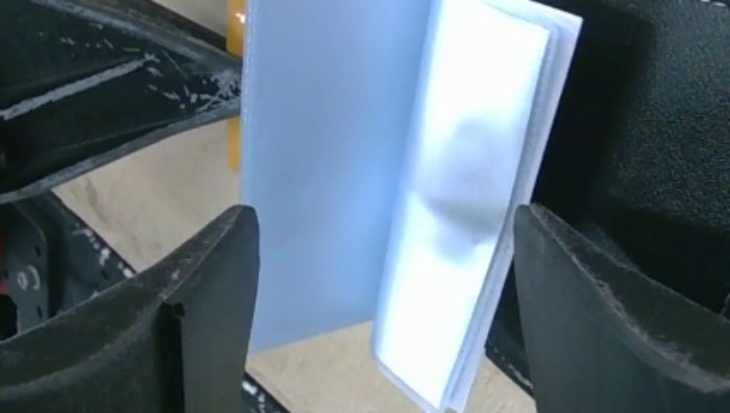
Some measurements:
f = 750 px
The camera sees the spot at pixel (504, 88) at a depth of 5.5 in.
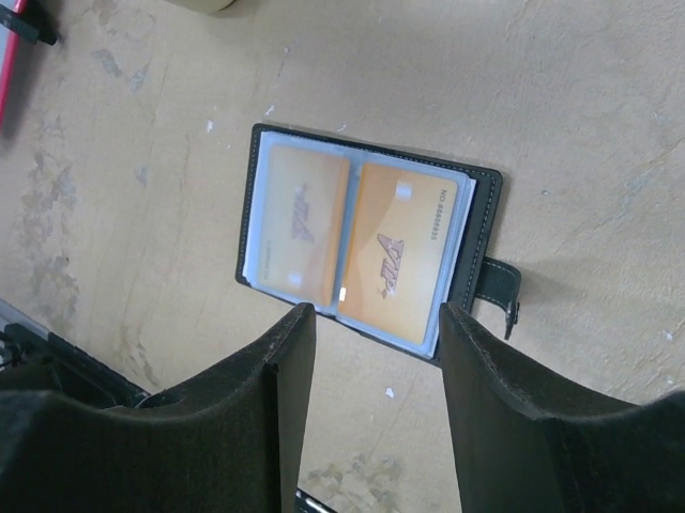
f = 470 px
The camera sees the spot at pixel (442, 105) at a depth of 9.0 in.
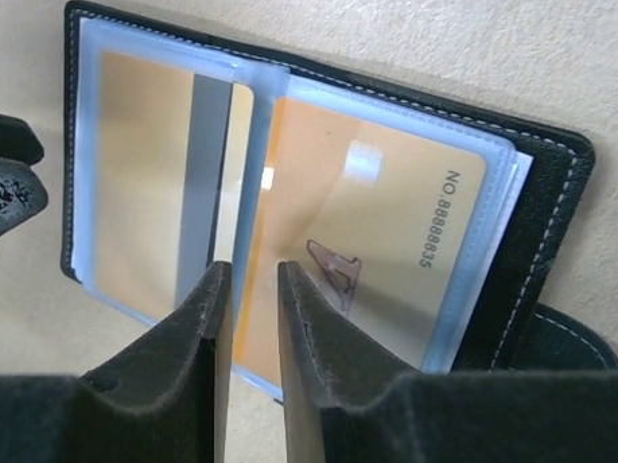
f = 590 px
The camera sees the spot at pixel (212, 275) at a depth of 5.2 in.
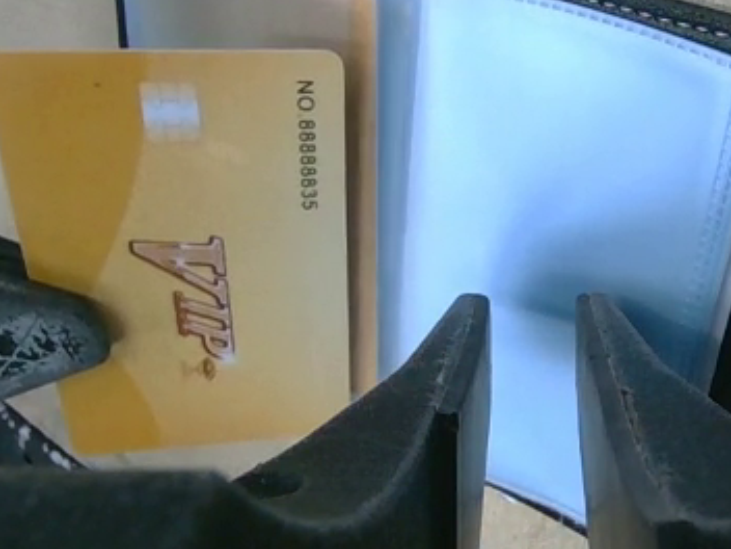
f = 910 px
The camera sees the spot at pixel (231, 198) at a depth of 6.5 in.
